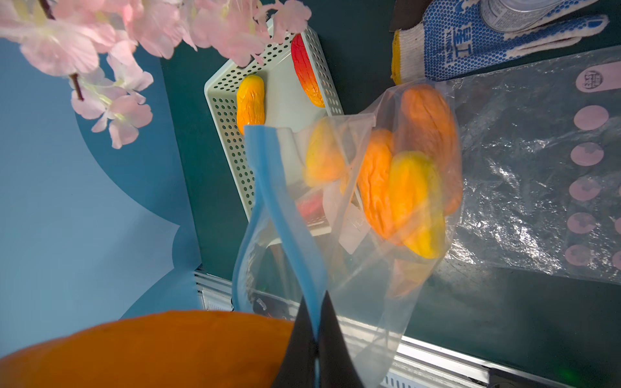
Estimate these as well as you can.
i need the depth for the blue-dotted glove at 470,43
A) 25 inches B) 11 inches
B
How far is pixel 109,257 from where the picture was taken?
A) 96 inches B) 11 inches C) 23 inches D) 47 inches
C
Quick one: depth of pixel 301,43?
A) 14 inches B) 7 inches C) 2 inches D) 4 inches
A
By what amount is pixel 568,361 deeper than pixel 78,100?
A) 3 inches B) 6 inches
B
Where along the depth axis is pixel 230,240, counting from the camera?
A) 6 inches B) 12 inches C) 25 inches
C
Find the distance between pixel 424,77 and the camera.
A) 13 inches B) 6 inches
A
